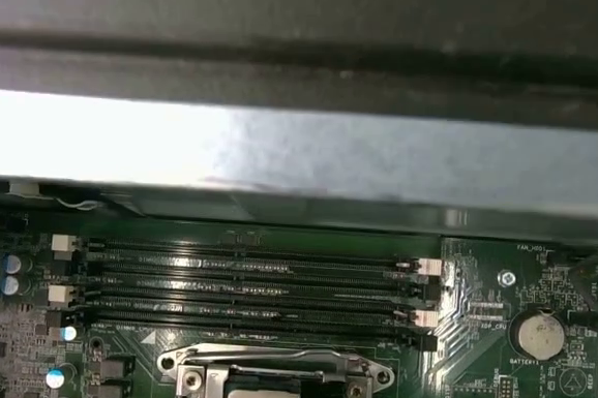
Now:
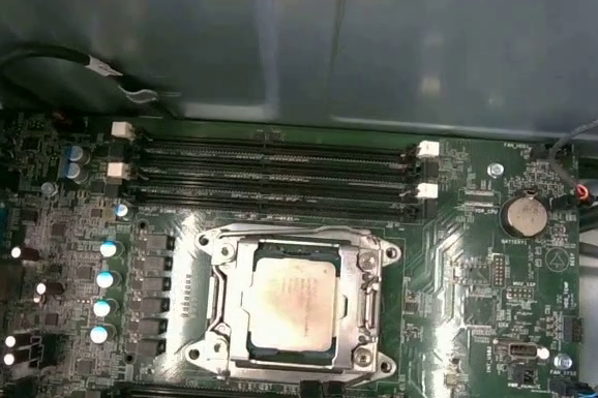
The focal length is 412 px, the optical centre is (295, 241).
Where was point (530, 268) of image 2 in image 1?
[541, 391]
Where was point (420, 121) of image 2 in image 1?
[420, 222]
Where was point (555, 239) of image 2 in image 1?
[571, 358]
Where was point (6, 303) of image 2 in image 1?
out of view
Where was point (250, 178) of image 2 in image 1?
[220, 290]
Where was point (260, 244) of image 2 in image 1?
[231, 371]
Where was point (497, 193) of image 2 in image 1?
[507, 305]
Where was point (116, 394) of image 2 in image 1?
out of view
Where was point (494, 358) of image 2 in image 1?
out of view
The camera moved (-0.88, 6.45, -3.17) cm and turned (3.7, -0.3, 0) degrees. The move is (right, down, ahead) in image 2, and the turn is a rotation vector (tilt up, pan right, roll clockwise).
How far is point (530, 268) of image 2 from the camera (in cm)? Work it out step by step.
In image 1: (541, 391)
Lens distortion: small
With the camera's turn undone = (541, 391) rotated by (-3.7, 0.3, 0) degrees = (550, 422)
Disparity in y = 422 − 268 = 154 px
Pixels from centre = 422 − 241 = 181 px
Depth = (focal length × move down − pixels from centre × move ahead) / disparity = (412 × 6.45 − 181 × (-3.17)) / 154 = (2657.4 − (-573.77)) / 154 = 3231.17 / 154 = 21.0 cm
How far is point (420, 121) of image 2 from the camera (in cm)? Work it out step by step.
In image 1: (420, 222)
Lens distortion: small
With the camera's turn undone = (420, 222) rotated by (-3.7, 0.3, 0) degrees = (422, 249)
Disparity in y = 249 − 121 = 128 px
Pixels from centre = 249 − 241 = 8 px
Depth = (focal length × move down − pixels from centre × move ahead) / disparity = (412 × 6.45 − 8 × (-3.17)) / 128 = (2657.4 − (-25.36)) / 128 = 2682.76 / 128 = 21.0 cm
